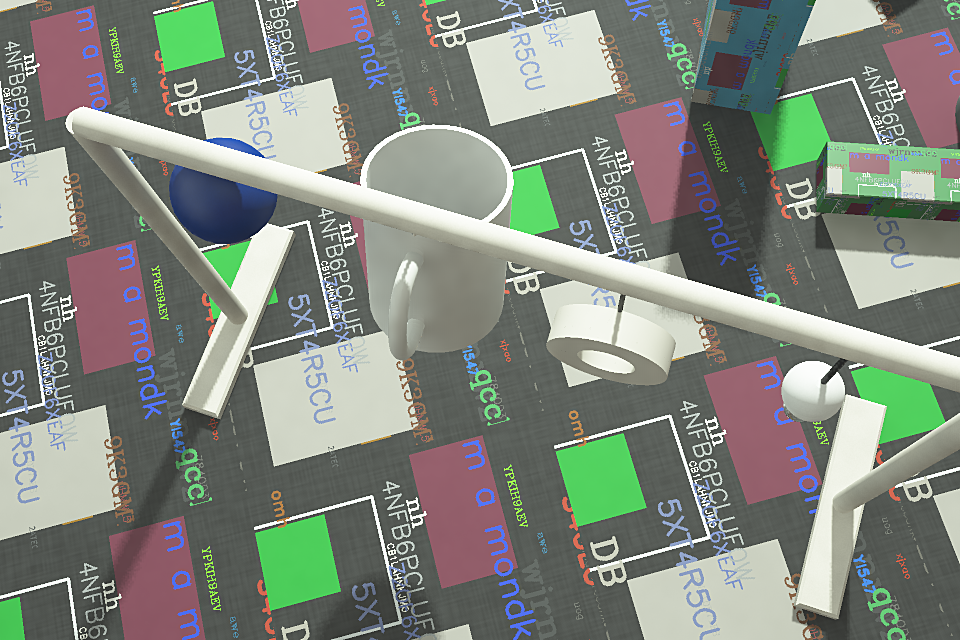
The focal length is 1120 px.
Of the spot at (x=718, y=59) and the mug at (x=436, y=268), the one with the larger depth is the spot at (x=718, y=59).
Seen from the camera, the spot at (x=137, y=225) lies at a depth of 91.4 cm.
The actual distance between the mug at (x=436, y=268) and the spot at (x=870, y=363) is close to 22.1 cm.
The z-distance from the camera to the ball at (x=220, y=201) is 57.1 cm.
